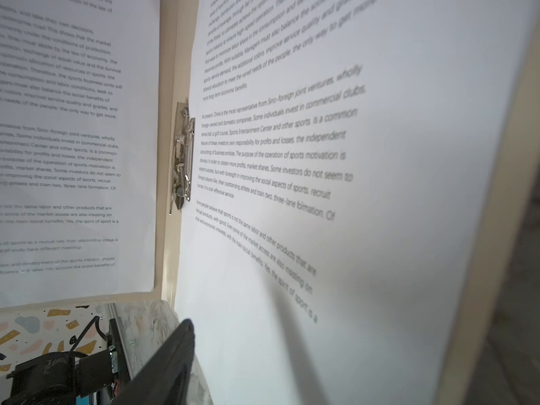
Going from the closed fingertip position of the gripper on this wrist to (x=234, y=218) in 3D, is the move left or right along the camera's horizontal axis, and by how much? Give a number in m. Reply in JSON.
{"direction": "left", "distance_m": 0.020}

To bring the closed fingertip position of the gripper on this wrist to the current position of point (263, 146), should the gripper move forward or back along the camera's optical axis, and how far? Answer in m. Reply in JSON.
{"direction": "forward", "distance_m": 0.024}

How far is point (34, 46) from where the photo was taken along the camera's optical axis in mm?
176

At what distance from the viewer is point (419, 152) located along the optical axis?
6.5 centimetres

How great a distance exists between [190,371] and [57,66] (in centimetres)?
24.0

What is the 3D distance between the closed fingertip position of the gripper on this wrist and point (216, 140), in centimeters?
11.8

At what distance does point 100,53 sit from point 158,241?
0.170 m

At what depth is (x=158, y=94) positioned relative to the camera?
0.734ft

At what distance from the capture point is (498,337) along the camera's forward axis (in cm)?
6.4

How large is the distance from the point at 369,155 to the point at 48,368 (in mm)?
591

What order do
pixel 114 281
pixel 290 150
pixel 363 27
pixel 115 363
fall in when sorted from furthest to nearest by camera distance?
pixel 115 363
pixel 114 281
pixel 290 150
pixel 363 27

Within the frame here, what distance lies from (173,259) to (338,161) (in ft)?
0.655

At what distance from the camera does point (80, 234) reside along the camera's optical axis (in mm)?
211

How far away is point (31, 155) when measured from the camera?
0.185 m

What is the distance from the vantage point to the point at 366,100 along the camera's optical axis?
0.075m

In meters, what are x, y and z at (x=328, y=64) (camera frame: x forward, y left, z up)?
(0.086, -0.022, 0.049)

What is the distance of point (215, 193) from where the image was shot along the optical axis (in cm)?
15.9

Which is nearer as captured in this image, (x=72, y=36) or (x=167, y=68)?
(x=72, y=36)

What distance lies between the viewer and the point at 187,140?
20.0 centimetres

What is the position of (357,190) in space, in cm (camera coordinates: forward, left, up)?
(7.9, -3.0, 0.4)

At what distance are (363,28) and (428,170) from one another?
0.048 m

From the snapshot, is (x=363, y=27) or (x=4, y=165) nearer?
(x=363, y=27)

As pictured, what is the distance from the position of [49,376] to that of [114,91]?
465 mm

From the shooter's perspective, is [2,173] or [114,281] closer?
[2,173]

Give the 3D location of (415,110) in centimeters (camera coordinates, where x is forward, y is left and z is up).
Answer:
(6.5, -4.1, 2.4)

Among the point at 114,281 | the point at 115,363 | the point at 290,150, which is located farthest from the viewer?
the point at 115,363

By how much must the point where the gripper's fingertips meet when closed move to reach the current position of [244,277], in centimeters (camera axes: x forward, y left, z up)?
(3.6, 1.3, 0.9)
